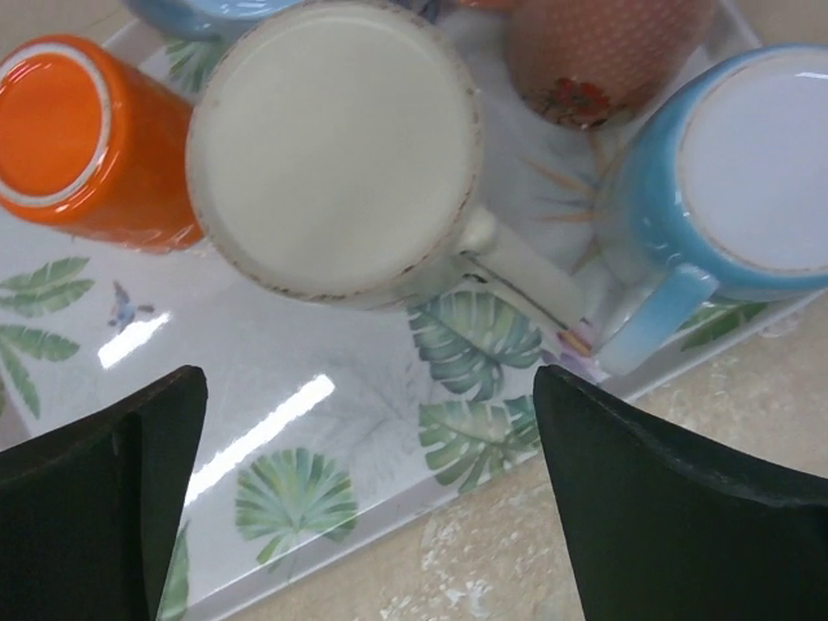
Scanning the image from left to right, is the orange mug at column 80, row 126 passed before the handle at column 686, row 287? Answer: yes
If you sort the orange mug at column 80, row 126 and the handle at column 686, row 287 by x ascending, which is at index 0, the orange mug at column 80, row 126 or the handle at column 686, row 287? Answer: the orange mug
